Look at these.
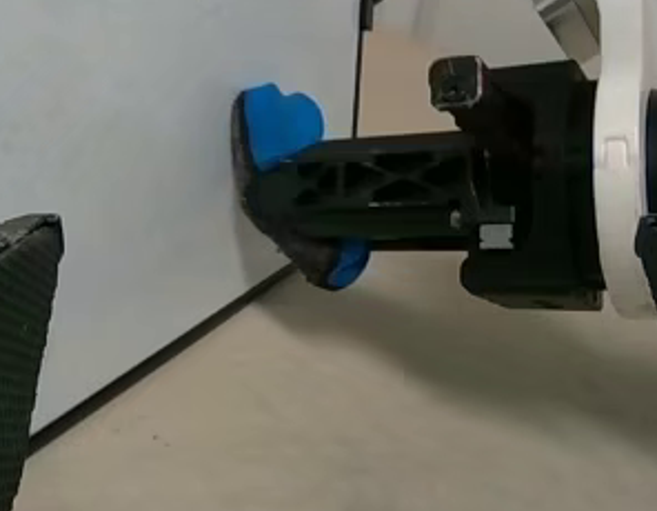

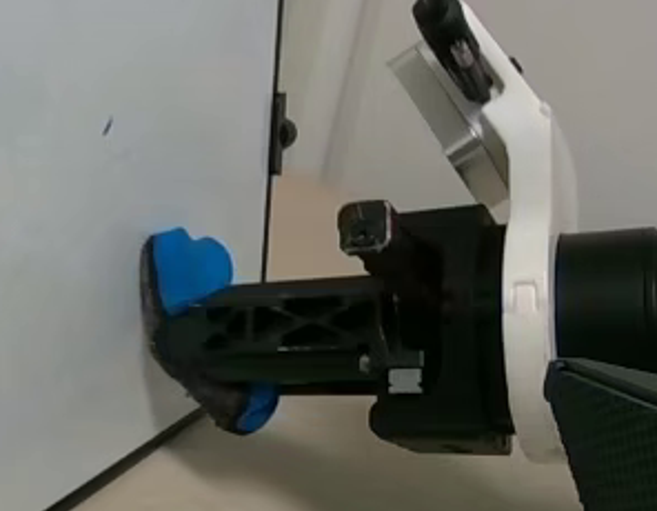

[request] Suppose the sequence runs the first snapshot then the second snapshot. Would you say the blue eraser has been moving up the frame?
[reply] no
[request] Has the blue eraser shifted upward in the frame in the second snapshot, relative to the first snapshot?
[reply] no
